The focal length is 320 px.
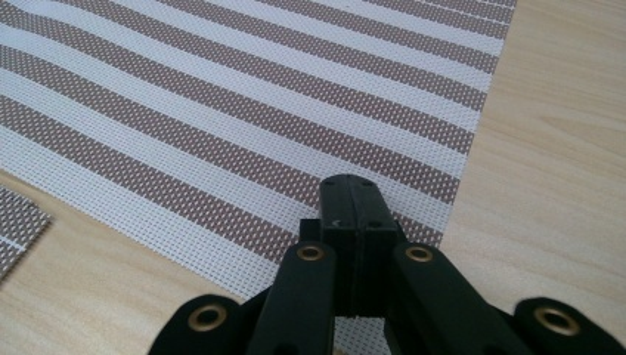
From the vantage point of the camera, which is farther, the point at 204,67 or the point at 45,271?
the point at 204,67

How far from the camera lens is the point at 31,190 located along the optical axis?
4.84 inches

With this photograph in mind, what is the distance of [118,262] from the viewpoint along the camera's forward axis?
0.111 m

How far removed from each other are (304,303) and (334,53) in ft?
0.421

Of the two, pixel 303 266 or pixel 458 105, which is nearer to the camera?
pixel 303 266

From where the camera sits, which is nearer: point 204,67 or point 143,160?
point 143,160

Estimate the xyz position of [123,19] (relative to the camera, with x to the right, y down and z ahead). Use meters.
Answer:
(-0.099, -0.082, 0.166)

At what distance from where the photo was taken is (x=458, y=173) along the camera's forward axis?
12.5 centimetres

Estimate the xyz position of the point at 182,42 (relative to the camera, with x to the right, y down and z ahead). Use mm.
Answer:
(-64, -67, 158)

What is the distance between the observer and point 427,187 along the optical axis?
0.123m

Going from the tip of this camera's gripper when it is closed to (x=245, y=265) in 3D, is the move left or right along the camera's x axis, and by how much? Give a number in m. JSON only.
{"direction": "left", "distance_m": 0.032}

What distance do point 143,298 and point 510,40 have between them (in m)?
0.194

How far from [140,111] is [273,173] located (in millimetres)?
67

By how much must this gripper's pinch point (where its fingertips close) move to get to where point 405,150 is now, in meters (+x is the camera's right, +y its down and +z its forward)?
(0.029, -0.018, 0.018)

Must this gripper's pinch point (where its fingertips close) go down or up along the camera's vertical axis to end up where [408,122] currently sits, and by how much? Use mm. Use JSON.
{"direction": "up", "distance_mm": 30}

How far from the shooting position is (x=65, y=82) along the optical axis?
14.7 cm

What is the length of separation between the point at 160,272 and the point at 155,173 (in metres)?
0.039

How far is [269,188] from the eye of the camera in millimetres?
123

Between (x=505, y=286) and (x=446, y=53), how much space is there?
0.350ft

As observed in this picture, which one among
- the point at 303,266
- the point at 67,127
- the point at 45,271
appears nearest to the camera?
the point at 303,266

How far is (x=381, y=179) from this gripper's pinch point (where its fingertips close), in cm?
2.2

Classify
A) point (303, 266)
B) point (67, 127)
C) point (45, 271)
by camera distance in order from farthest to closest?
point (67, 127), point (45, 271), point (303, 266)

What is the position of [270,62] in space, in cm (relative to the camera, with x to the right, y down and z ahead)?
(-2.0, -5.4, 15.2)

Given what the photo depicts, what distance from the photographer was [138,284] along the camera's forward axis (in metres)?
0.107

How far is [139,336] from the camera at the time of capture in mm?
100

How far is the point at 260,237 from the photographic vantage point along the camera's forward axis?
114mm

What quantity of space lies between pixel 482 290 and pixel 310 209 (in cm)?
6.4
